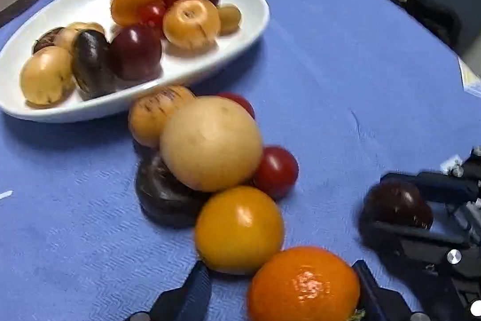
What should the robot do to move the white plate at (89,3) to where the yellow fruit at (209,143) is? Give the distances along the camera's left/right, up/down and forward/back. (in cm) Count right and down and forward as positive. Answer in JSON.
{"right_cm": 19.1, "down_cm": 19.9, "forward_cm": -9.2}
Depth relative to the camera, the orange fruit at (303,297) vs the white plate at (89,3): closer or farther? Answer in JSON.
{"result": "closer"}
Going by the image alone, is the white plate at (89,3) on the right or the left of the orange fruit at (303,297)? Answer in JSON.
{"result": "left"}
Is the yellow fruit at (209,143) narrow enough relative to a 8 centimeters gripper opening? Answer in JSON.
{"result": true}
